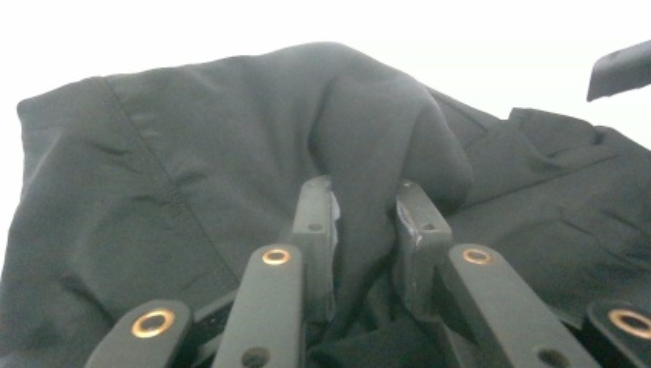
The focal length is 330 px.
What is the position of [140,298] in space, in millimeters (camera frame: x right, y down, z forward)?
(-53, 33, 95)

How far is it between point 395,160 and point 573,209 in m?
0.129

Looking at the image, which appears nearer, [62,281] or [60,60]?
[62,281]

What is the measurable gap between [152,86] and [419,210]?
11.1 cm

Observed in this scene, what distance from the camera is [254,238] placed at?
0.108m

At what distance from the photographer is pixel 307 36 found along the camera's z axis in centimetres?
20.7

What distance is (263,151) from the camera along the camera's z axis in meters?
0.128

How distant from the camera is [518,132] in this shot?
0.608 feet

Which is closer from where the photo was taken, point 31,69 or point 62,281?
point 62,281

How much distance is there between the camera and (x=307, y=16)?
21.6 cm

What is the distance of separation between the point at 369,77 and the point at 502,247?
0.322 ft

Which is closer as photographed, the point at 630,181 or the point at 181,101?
the point at 181,101

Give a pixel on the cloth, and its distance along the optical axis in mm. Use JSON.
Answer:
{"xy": [369, 154], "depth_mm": 106}

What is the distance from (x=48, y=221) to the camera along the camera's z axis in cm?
9.8

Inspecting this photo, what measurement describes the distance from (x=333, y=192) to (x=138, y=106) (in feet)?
0.270

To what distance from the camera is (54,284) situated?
0.311 feet

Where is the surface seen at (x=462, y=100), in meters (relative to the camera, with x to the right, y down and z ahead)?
(0.082, -0.050, 0.200)

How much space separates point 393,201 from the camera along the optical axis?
0.094 meters
